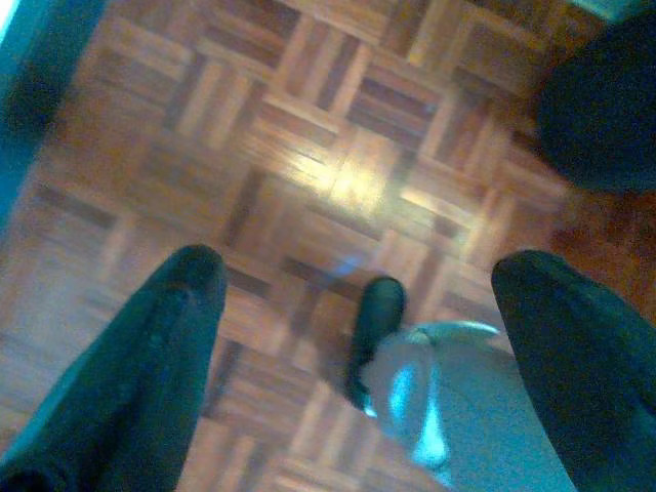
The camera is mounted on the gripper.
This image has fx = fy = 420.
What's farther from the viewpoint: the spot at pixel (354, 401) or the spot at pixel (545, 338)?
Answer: spot at pixel (354, 401)
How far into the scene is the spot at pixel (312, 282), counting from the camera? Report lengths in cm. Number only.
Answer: 62.7
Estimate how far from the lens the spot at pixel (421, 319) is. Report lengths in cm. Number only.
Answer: 63.7
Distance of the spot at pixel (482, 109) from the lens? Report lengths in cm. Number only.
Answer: 63.9
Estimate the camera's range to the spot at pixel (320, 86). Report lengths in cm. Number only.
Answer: 62.2
